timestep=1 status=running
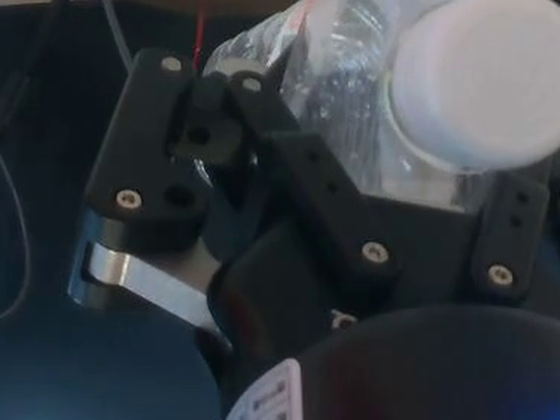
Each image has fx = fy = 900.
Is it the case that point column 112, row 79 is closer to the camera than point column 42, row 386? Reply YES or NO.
YES

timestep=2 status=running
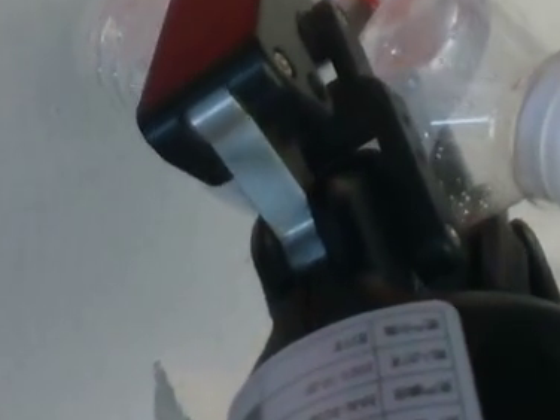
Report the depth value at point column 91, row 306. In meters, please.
approx. 0.57 m

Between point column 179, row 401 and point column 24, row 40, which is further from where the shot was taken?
point column 179, row 401

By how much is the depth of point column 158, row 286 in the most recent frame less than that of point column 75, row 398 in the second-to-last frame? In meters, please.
1.23 m

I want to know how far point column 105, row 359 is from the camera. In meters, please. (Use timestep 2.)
approx. 0.60 m

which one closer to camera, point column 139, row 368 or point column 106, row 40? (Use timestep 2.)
point column 106, row 40

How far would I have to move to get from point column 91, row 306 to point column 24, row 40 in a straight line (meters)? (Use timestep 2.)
approx. 0.19 m

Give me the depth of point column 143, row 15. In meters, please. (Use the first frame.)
approx. 1.49 m

